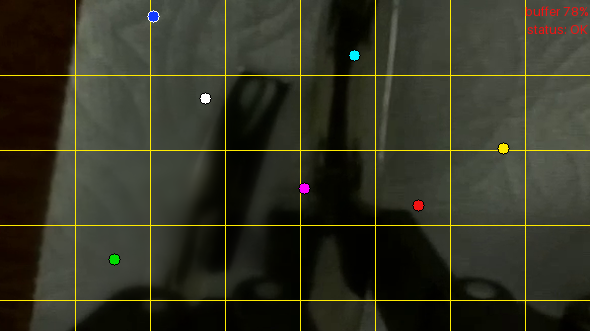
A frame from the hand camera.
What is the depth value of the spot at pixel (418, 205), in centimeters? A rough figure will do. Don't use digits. Seventeen centimetres.
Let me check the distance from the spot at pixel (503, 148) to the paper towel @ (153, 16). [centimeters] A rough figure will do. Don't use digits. Eight centimetres.
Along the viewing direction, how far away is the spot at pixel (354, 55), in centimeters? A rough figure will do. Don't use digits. Fifteen centimetres.
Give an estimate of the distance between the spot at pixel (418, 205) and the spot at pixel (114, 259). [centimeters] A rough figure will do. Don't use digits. Seven centimetres.
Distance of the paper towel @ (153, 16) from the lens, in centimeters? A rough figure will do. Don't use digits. Fourteen centimetres.
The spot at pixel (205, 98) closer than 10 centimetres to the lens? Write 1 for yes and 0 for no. 0
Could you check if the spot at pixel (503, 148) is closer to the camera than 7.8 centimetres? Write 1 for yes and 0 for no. 0
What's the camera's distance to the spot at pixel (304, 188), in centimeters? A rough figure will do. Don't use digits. Sixteen centimetres.
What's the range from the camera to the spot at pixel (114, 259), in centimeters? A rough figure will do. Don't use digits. Sixteen centimetres.
